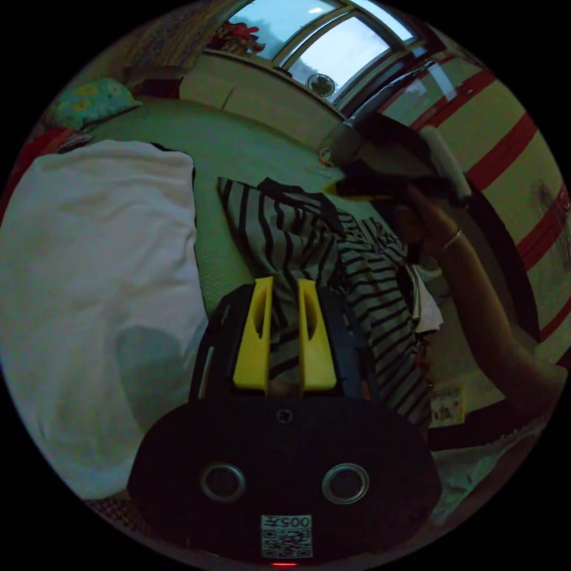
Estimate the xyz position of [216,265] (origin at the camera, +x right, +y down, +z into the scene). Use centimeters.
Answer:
(-14.7, -5.3, 31.5)

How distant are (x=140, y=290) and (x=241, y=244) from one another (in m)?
0.250

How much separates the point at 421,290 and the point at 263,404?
100.7 cm

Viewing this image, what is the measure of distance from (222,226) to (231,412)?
396 millimetres

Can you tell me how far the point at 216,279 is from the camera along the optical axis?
0.995 feet

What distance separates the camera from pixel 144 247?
17.6cm

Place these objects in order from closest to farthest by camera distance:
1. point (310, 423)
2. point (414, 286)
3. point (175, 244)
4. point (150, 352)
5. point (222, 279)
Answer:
point (310, 423), point (150, 352), point (175, 244), point (222, 279), point (414, 286)

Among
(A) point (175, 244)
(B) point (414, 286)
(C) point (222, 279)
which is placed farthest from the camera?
(B) point (414, 286)

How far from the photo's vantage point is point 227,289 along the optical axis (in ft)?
1.008

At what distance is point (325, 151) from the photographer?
1.471 m

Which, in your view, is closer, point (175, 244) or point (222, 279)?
point (175, 244)

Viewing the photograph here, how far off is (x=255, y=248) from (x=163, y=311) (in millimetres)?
230

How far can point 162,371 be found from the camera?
0.161 metres

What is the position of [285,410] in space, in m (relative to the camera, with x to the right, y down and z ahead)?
(-0.001, 0.041, 0.049)

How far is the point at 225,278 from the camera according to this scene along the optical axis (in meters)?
0.314

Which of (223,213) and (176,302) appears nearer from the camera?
(176,302)

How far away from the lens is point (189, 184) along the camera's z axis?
26.3cm

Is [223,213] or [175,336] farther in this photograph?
[223,213]

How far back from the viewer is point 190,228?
0.253 m

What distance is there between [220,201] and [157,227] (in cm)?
24.4

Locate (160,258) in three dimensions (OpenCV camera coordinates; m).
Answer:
(-0.186, -0.048, 0.195)

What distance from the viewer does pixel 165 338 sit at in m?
0.176

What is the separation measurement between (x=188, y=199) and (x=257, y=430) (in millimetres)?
362
